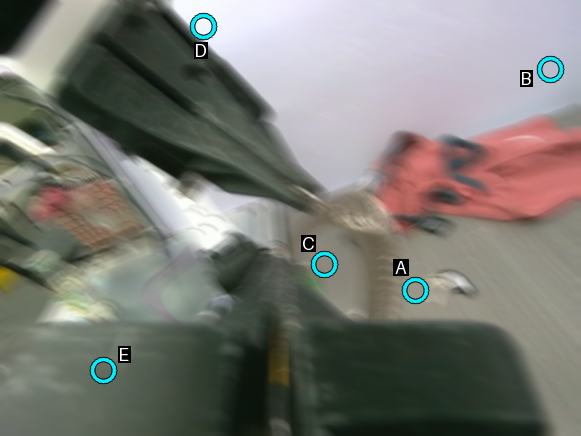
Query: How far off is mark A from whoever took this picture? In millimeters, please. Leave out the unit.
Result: 525
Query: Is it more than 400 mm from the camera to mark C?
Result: Yes.
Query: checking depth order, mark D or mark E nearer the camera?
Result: mark E
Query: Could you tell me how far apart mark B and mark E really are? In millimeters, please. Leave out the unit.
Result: 933
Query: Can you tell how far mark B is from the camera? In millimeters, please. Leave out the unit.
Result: 713
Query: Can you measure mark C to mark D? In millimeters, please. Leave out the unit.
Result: 476
